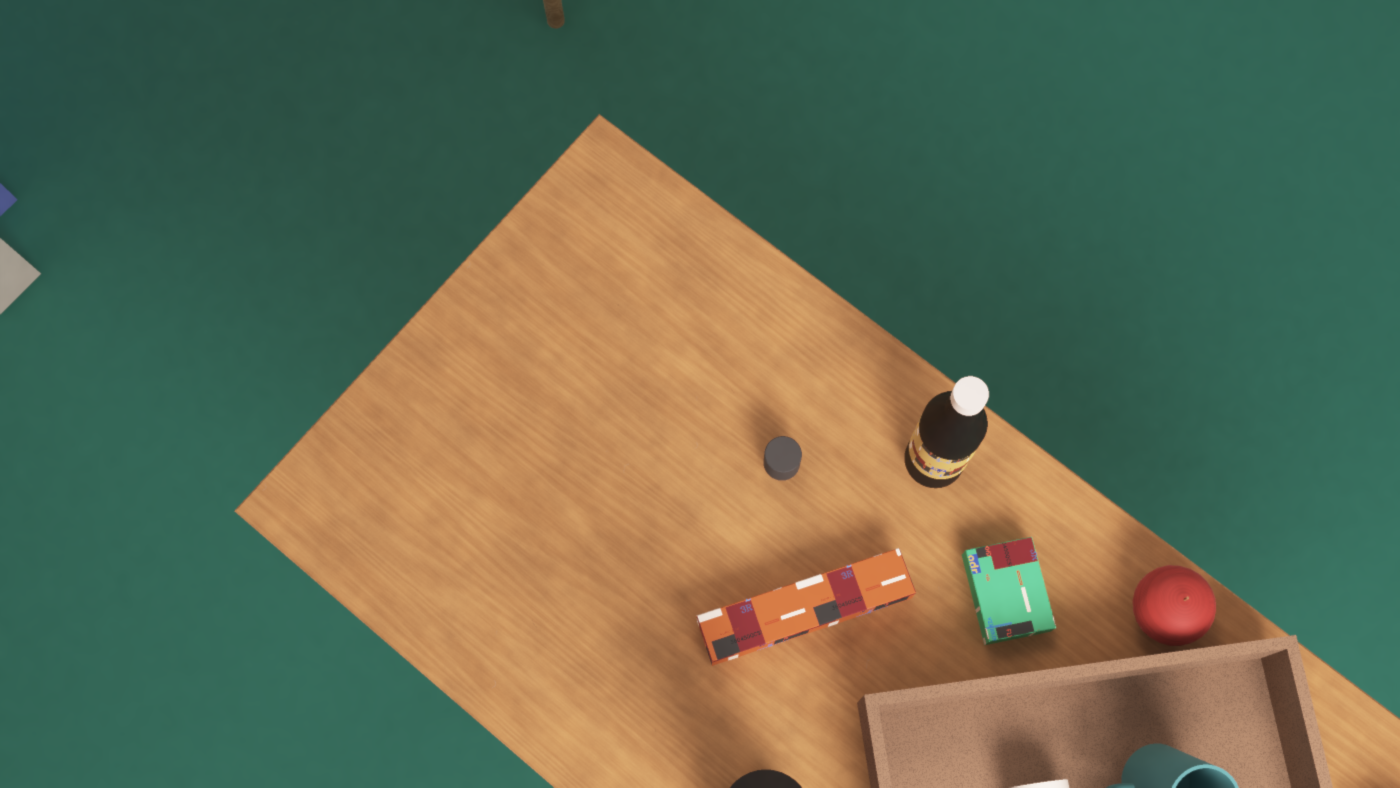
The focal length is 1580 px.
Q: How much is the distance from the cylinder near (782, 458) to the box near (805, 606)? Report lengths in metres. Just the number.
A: 0.15
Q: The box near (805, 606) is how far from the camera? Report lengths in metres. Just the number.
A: 1.50
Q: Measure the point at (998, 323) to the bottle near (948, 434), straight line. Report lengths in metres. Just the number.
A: 1.01
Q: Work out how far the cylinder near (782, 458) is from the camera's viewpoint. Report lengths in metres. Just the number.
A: 1.54
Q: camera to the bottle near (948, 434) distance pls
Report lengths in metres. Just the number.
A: 1.41
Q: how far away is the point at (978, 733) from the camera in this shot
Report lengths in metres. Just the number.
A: 1.49
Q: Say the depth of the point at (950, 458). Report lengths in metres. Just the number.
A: 1.45
